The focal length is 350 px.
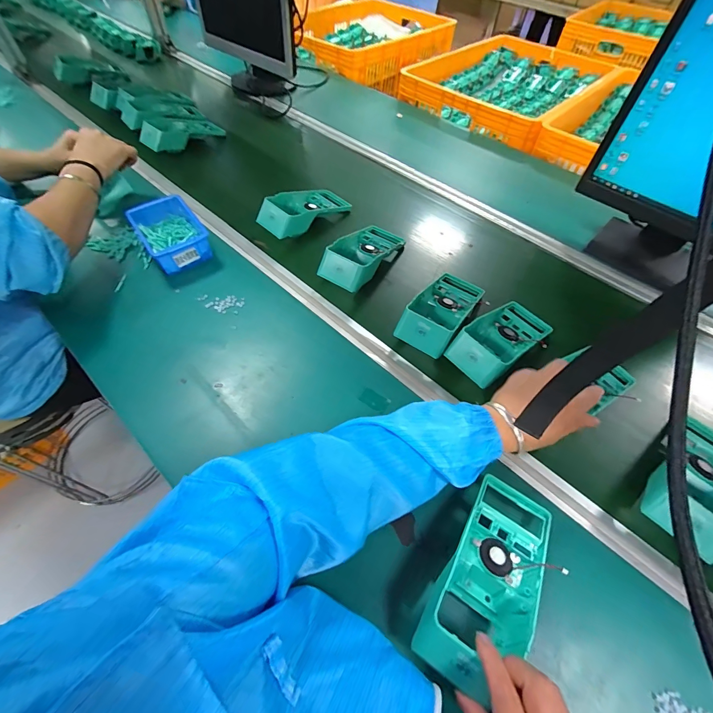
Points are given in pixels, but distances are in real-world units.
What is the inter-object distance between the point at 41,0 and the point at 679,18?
92.60 inches

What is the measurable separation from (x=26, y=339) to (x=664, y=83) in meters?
1.112

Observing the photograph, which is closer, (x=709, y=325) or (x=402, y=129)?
(x=709, y=325)

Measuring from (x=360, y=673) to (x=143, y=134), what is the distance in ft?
3.486

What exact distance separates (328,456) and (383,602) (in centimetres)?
18.2

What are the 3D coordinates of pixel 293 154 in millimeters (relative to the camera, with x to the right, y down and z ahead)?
(-186, -599, 1024)

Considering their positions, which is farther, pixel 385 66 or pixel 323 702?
pixel 385 66

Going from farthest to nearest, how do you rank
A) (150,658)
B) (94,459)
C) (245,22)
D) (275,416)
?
(94,459) > (245,22) > (275,416) > (150,658)

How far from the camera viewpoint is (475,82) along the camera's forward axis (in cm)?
121.6

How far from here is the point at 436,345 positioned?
0.499 m

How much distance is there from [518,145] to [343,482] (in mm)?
1042

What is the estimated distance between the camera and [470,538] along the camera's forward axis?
1.179ft

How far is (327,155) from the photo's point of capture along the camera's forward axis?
1.068 meters

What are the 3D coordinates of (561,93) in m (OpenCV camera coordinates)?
(0.708, -0.908, 1.191)

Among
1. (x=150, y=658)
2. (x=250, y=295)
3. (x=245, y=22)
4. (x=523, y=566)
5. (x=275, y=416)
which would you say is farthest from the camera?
(x=245, y=22)

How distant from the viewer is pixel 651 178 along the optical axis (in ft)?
2.006

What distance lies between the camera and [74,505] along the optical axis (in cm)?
101.0

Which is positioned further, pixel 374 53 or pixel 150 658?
pixel 374 53

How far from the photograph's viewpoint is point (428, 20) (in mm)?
1578

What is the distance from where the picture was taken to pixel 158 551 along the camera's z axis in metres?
0.211

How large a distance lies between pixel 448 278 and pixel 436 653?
520 mm

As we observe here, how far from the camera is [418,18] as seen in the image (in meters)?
1.591

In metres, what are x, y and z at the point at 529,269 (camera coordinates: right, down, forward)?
(0.448, -0.225, 0.893)
